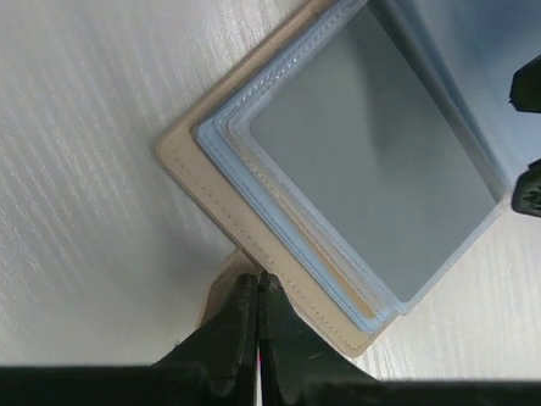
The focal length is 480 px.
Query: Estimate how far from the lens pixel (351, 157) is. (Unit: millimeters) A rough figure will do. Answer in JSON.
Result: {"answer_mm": 150}
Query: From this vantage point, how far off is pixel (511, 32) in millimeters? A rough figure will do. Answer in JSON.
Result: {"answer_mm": 156}
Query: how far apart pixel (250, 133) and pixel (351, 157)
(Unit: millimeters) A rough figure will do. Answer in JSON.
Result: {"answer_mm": 34}
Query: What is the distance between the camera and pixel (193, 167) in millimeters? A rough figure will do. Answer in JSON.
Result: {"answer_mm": 132}
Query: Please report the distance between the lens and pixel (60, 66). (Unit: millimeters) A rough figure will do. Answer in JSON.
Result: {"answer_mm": 116}
